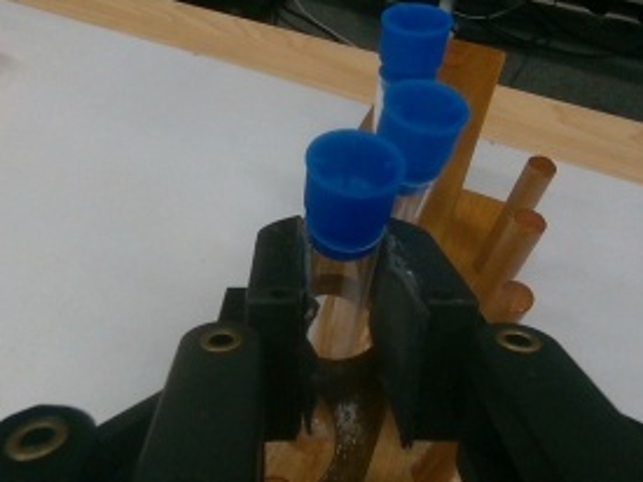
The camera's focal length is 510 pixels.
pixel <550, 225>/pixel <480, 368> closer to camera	pixel <480, 368>
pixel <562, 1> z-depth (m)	1.78
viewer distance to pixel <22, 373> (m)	0.18
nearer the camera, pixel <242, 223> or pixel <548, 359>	pixel <548, 359>
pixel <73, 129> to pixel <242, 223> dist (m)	0.12
